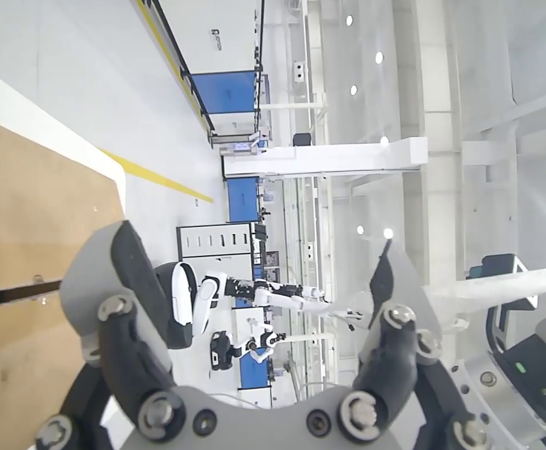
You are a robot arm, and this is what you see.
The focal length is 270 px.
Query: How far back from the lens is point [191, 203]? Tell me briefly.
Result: The camera is 3.82 m from point [191, 203].
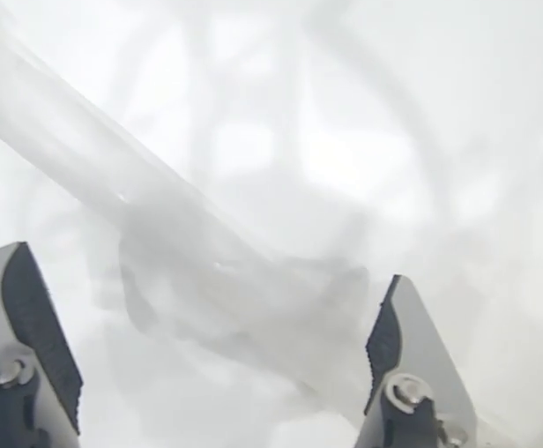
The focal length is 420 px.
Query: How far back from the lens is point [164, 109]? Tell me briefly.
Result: The camera is 0.13 m from point [164, 109].
